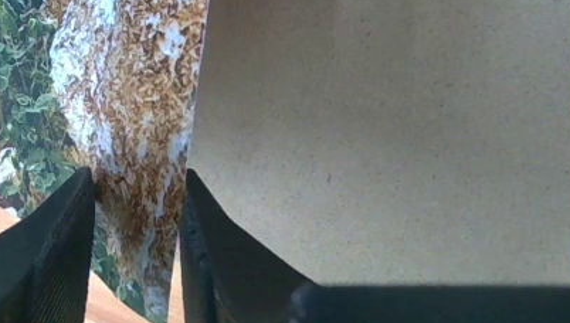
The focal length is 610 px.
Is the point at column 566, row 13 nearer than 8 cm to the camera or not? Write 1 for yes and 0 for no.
0
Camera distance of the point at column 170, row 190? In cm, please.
Approx. 12.1 cm.
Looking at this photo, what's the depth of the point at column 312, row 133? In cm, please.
Approx. 17.0 cm.
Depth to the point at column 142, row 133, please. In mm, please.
Approx. 123 mm.
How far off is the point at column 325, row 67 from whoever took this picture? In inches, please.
Approx. 6.3 in.
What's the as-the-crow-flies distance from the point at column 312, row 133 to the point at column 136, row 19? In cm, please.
Approx. 6.7 cm.
